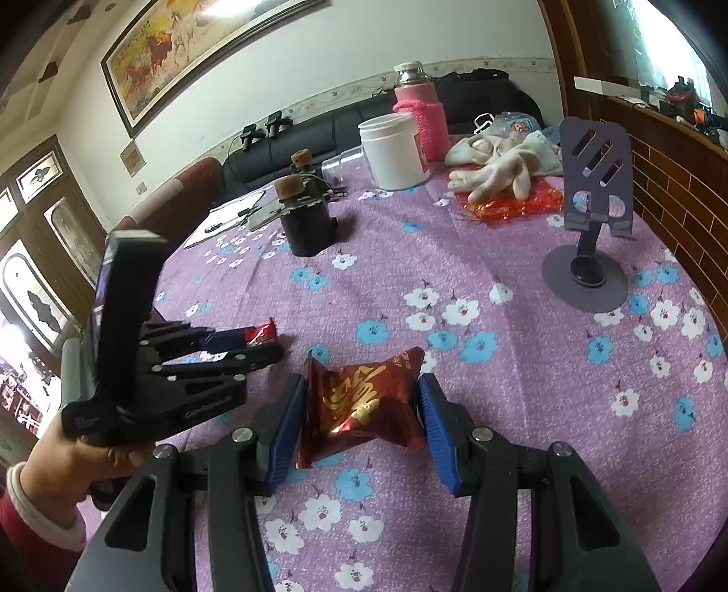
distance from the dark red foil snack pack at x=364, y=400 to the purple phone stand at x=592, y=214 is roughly 19 cm
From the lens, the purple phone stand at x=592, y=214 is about 14 cm away.
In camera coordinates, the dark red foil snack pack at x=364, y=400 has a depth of 10 cm.
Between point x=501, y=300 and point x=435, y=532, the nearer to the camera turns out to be point x=435, y=532.
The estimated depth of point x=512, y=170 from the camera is 26 cm.
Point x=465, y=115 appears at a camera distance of 107 cm.
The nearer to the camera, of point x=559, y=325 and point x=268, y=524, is point x=268, y=524.
